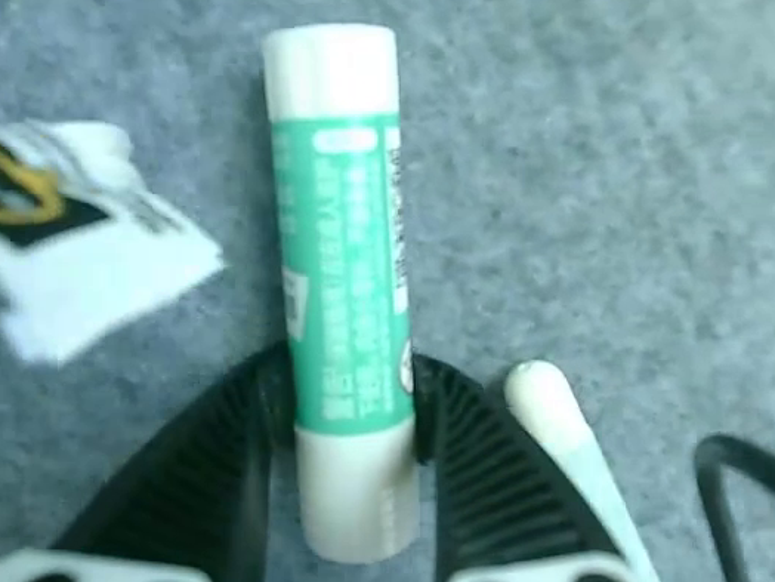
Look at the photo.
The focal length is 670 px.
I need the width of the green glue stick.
1.9 cm
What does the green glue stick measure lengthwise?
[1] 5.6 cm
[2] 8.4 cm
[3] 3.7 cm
2
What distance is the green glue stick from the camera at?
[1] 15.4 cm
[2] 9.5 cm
2
